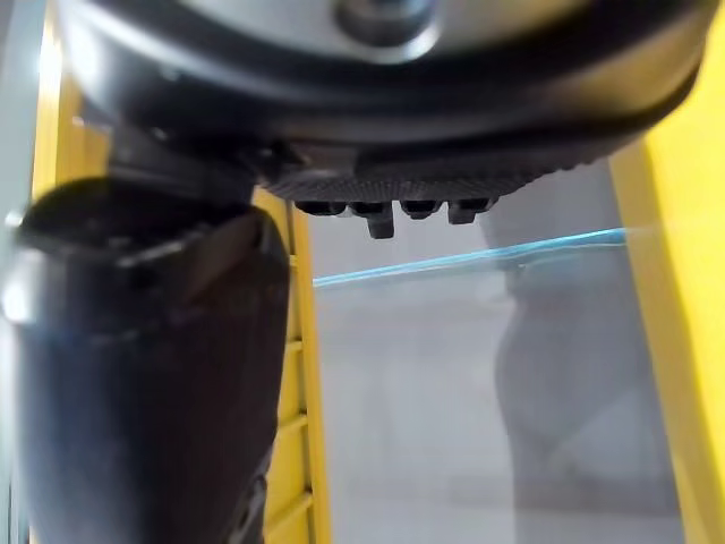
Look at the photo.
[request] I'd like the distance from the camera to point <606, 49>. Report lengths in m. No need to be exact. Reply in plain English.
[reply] Point <606, 49> has a depth from the camera of 0.05 m.
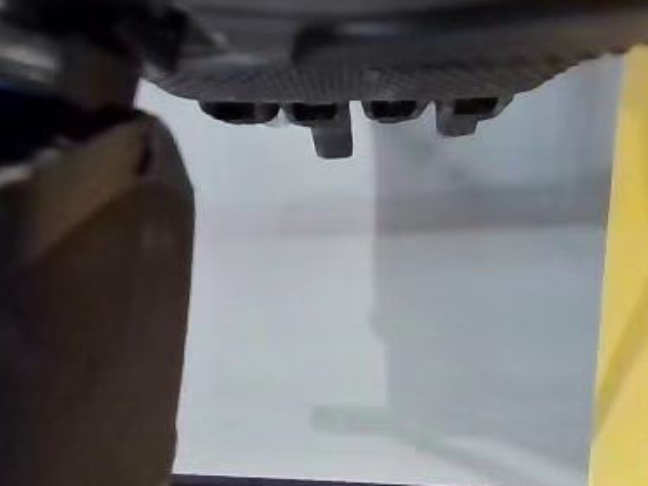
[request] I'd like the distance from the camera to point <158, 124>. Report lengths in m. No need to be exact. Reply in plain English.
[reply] Point <158, 124> has a depth from the camera of 0.06 m.
